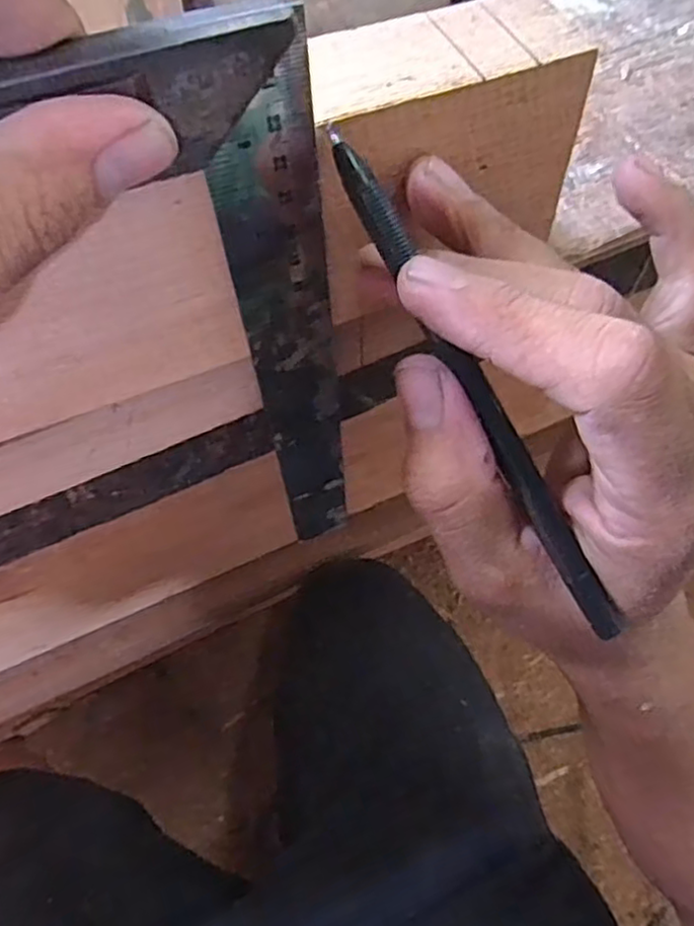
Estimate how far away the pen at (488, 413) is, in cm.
16.9
